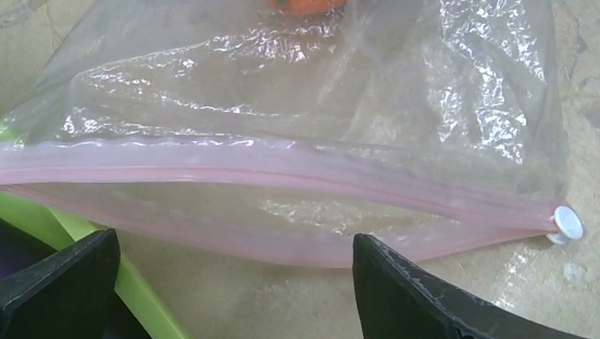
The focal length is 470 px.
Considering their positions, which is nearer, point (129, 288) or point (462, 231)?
point (129, 288)

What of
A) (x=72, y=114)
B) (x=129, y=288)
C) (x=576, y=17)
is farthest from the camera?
(x=576, y=17)

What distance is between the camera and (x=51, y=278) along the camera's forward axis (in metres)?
0.098

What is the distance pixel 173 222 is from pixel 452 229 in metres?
0.125

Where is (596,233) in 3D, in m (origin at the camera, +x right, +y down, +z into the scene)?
(0.137, 0.030, 0.231)

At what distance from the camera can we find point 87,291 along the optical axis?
0.117m

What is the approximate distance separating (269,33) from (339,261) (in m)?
0.124

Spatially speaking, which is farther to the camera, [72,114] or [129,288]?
[72,114]

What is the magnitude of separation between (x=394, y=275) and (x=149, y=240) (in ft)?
0.518

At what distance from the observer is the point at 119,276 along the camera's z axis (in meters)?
0.148

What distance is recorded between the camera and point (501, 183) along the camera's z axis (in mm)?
236

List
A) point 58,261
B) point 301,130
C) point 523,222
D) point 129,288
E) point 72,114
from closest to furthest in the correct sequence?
point 58,261 < point 129,288 < point 72,114 < point 523,222 < point 301,130

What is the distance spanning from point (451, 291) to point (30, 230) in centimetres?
21.4

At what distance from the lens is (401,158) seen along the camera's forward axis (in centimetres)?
23.5

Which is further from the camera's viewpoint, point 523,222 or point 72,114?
point 523,222

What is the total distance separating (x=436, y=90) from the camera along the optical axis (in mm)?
250

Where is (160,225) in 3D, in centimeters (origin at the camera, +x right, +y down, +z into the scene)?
(-5.6, 2.3, 18.5)

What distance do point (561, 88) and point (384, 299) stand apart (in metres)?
0.193

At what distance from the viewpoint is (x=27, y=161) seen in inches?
5.75

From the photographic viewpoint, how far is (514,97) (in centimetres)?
25.0

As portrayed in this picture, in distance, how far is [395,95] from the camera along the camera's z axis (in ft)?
0.816

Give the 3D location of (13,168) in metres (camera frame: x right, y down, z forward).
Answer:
(-0.094, 0.000, 0.145)

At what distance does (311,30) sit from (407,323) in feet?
0.618
